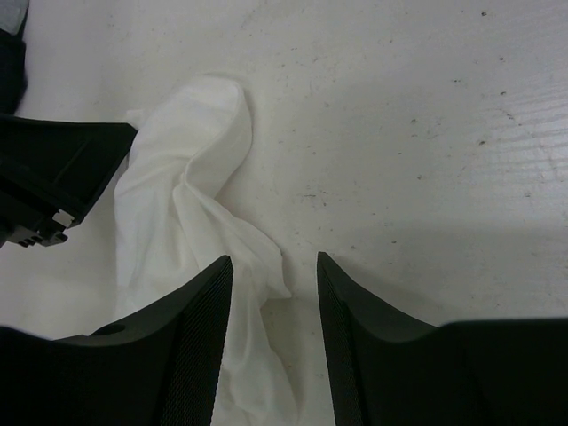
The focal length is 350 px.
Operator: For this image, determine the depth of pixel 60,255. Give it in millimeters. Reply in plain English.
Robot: Close to 348 mm.
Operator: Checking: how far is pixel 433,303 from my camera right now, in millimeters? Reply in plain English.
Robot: About 136 mm.
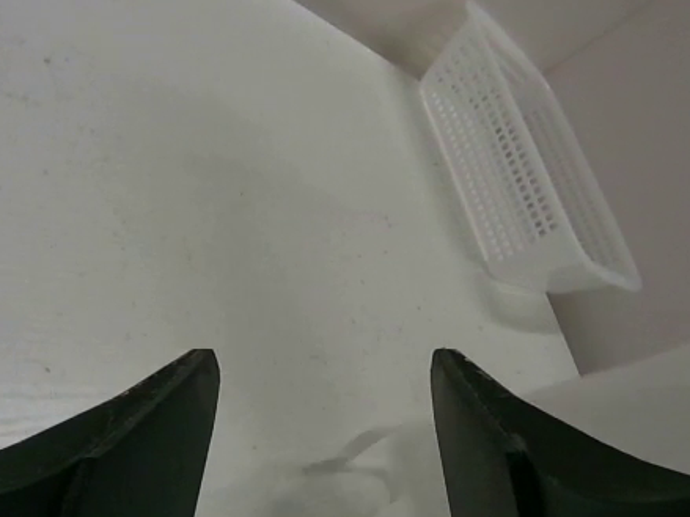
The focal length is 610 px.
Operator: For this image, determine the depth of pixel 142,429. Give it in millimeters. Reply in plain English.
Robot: Close to 97 mm.
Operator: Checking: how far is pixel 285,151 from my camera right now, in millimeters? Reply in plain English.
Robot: About 474 mm.
